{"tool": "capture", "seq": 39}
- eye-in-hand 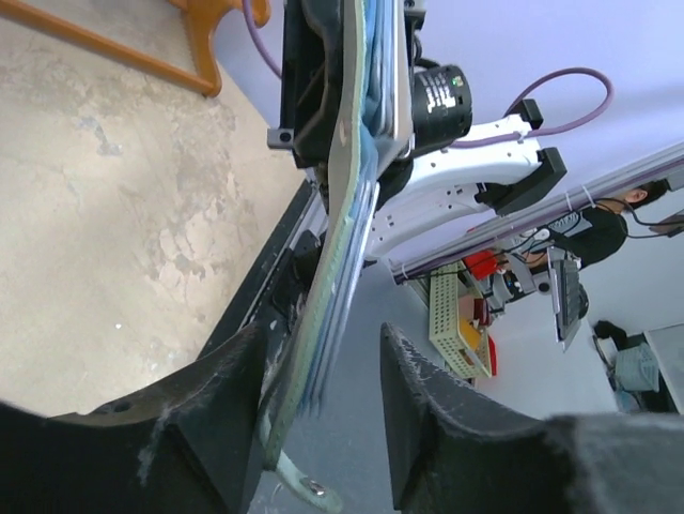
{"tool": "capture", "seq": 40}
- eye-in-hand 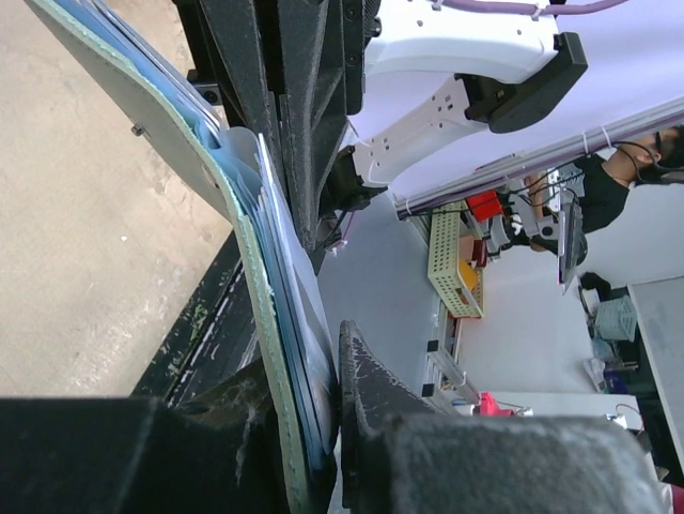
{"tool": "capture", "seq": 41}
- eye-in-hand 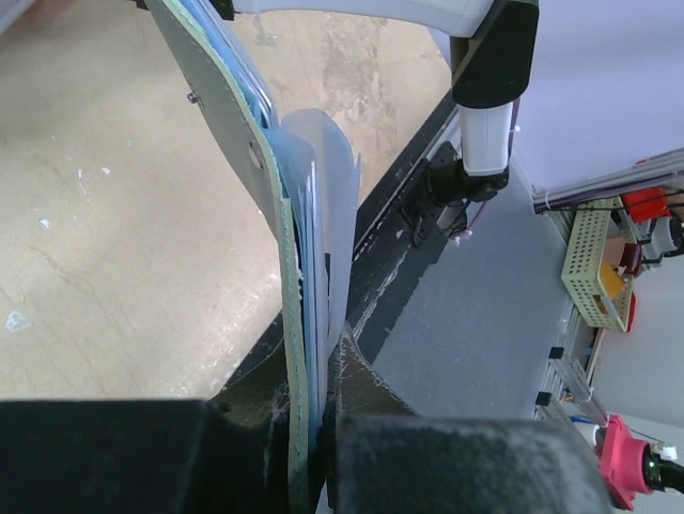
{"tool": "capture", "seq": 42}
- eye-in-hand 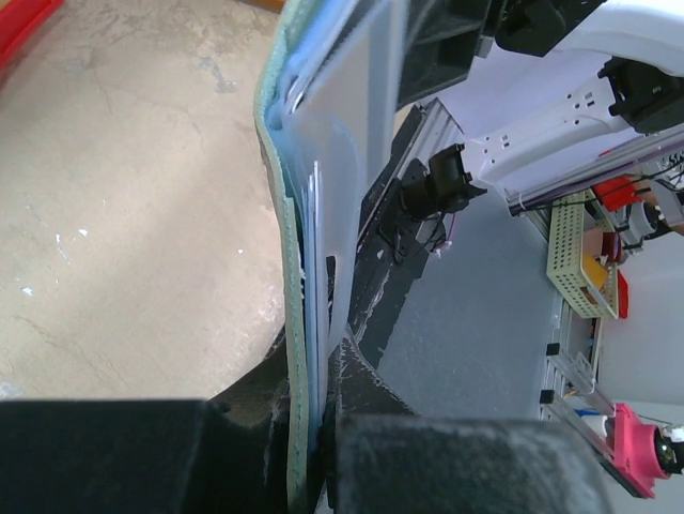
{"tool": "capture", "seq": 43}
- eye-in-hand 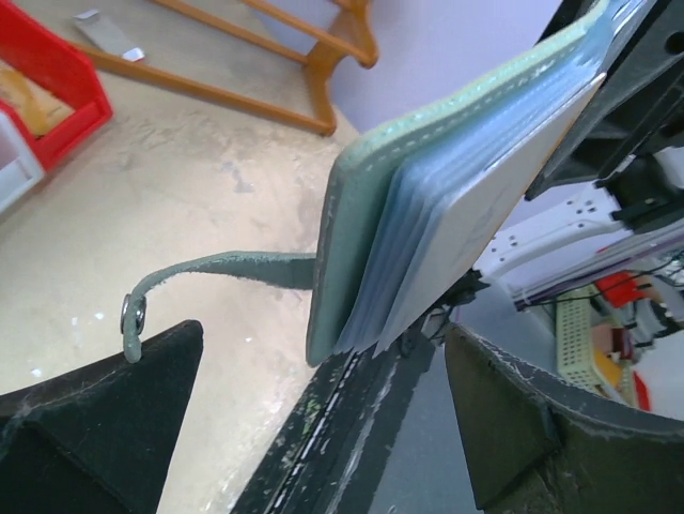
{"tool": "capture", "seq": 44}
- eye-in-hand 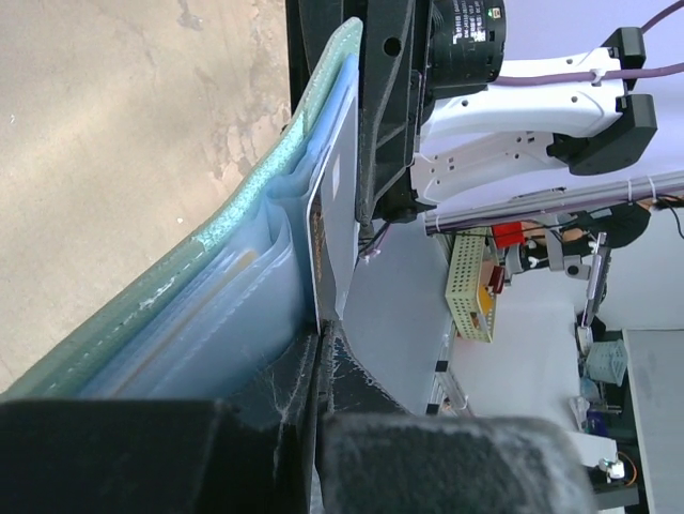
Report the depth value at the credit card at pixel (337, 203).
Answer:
13.1 cm
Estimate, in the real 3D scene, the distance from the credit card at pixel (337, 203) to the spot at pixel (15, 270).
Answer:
28.8 cm
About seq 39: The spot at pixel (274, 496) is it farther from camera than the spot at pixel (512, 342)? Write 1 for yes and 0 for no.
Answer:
0
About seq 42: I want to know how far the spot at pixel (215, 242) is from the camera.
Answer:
48.7 cm
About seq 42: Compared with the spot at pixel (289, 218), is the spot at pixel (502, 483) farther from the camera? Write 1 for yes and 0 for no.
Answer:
0
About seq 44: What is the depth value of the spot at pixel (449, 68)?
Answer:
27.2 cm
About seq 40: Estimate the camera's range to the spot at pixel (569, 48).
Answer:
34.2 cm
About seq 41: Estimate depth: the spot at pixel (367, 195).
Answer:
61.1 cm
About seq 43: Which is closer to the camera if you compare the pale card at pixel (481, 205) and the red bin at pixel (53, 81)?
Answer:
the pale card
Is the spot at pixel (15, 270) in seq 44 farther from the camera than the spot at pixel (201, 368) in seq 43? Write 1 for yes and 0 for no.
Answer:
0
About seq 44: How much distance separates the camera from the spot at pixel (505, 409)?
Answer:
277.5 cm
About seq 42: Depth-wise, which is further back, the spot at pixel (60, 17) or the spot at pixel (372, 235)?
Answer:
the spot at pixel (372, 235)
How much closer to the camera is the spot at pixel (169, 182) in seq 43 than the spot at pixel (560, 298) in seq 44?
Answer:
268.4 cm
